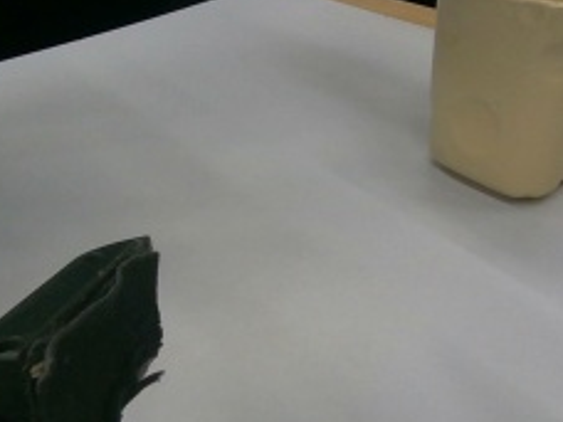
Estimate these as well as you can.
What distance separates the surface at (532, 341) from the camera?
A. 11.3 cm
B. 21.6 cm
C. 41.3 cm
B
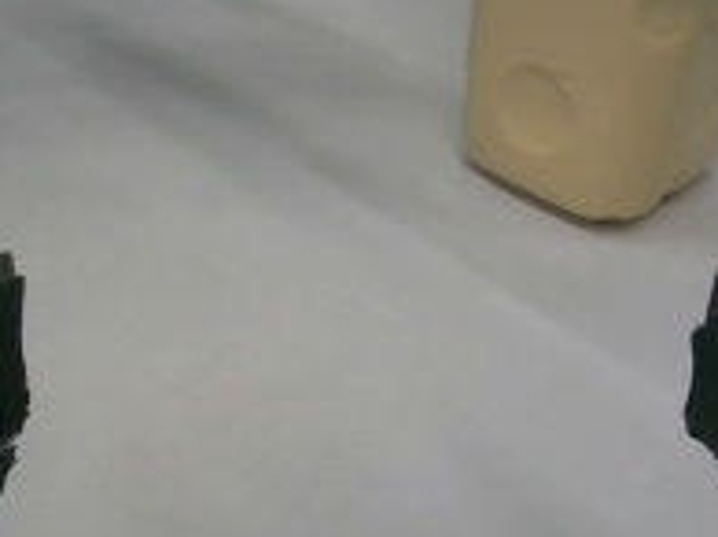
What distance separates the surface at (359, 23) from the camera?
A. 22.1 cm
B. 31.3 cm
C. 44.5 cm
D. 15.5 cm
C
